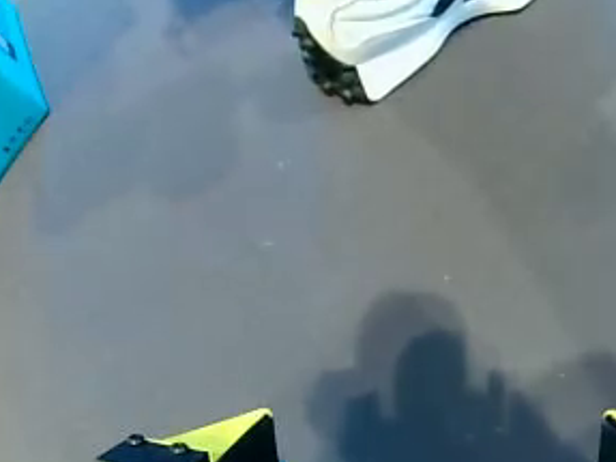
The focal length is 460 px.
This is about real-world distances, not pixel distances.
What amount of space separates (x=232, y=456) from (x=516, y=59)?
1.136 feet

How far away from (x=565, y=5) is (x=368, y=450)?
1.305 ft

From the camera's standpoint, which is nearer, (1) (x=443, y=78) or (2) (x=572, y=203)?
(2) (x=572, y=203)

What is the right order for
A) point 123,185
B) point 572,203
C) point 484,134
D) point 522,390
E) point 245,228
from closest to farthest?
point 522,390 → point 572,203 → point 484,134 → point 245,228 → point 123,185

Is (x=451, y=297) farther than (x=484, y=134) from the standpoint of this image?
No

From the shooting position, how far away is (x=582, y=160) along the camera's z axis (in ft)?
0.92

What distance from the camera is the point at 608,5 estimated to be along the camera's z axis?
31.1cm

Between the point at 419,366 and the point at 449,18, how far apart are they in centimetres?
26.1

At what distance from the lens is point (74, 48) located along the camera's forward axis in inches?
18.87

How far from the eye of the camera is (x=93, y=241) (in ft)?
1.24

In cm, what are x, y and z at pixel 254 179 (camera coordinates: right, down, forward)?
(-4.2, -3.9, 34.6)

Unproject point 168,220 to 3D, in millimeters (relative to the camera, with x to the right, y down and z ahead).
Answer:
(-115, -9, 359)

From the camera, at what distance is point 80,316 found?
36.1cm

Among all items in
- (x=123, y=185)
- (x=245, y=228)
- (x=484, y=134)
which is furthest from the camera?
(x=123, y=185)

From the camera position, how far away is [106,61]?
448mm

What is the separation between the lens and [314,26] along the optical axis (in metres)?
0.29

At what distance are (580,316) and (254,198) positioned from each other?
0.25 m

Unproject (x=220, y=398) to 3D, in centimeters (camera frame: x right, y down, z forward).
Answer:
(-6.8, 11.6, 30.6)

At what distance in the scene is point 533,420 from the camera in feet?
0.80

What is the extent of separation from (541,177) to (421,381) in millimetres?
164

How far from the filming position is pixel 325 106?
34.9 centimetres

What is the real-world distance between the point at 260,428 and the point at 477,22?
0.36m

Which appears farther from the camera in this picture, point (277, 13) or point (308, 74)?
point (277, 13)
